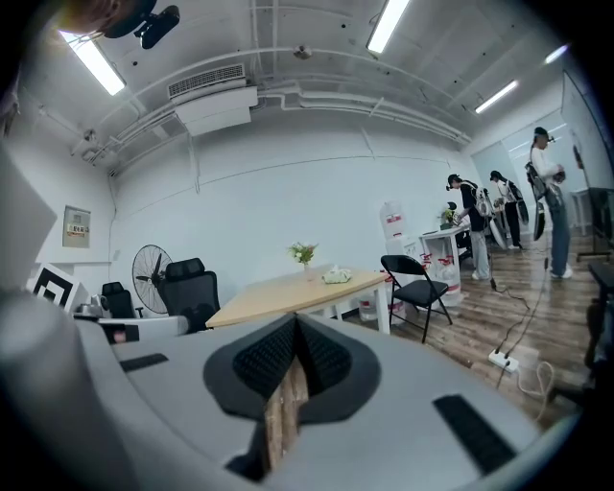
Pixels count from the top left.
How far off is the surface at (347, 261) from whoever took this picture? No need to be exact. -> approximately 6 feet
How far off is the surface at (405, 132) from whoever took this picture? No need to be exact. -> approximately 7 feet
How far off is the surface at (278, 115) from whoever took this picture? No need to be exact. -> approximately 6 feet
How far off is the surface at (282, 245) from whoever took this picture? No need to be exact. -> approximately 5 feet
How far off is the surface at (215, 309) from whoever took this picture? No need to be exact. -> approximately 4 feet
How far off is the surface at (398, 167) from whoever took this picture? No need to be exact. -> approximately 6 feet
